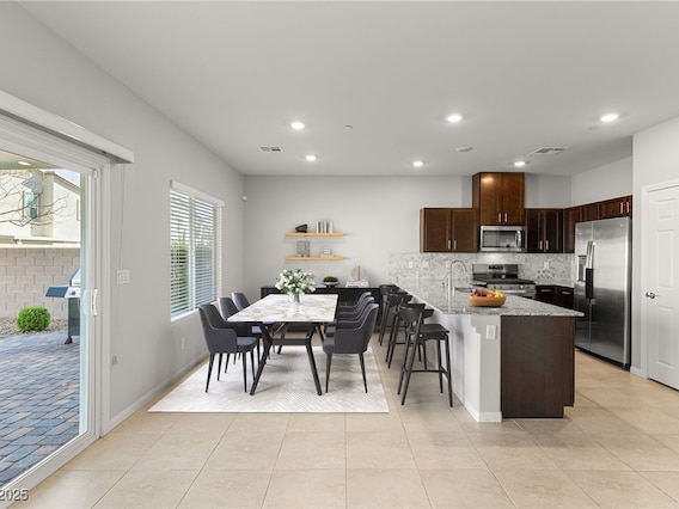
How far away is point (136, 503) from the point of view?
2.15 m

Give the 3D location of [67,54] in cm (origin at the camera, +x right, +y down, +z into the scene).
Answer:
(-178, -131, 256)

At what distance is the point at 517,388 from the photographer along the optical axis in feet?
10.6

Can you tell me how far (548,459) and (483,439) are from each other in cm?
43

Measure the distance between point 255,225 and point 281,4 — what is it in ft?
16.5

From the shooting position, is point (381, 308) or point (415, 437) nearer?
point (415, 437)

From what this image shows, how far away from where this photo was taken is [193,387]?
3.95 metres

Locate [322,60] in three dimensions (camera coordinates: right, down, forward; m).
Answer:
(-0.12, -1.37, 2.75)

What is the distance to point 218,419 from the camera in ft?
10.5

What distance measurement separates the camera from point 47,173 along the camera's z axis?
248 cm

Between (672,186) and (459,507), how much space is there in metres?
3.85

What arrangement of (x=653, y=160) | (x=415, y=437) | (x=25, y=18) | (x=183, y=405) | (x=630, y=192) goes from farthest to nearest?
(x=630, y=192) → (x=653, y=160) → (x=183, y=405) → (x=415, y=437) → (x=25, y=18)

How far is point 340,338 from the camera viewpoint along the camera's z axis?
149 inches

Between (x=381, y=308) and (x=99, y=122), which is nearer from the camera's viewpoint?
(x=99, y=122)

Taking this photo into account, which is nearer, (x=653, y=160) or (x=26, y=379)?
(x=26, y=379)

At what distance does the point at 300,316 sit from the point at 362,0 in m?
2.63

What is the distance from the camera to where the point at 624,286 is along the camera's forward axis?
4.55 m

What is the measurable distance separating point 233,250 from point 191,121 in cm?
265

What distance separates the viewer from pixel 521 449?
2.72 metres

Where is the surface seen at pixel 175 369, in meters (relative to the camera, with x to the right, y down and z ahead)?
(-1.76, 1.24, 4.20)

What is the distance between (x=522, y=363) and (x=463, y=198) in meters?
4.13

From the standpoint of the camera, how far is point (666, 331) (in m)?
3.97

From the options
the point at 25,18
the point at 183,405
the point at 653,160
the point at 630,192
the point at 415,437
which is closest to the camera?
the point at 25,18
